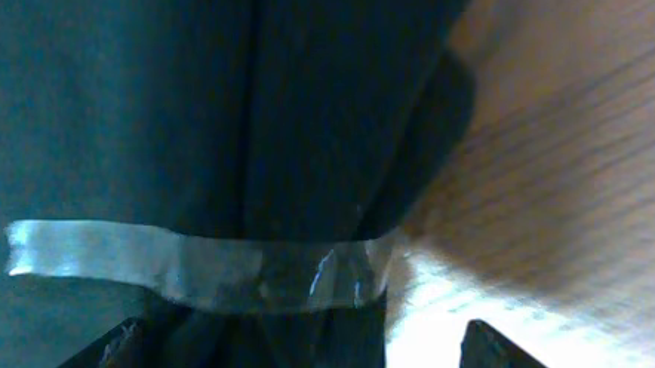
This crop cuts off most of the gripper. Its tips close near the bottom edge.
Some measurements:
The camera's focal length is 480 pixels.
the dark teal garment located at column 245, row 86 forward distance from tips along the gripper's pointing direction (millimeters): 27
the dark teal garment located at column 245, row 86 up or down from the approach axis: up
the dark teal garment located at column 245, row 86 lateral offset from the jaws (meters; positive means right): -0.012
